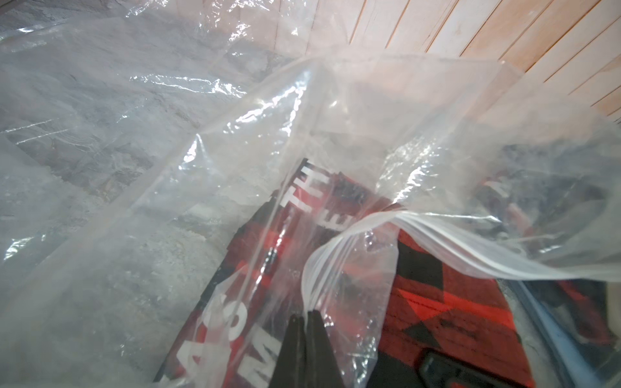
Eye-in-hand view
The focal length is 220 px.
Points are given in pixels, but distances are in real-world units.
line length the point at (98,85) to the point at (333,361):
391 mm
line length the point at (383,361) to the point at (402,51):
466 mm
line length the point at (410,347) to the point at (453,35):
476 mm
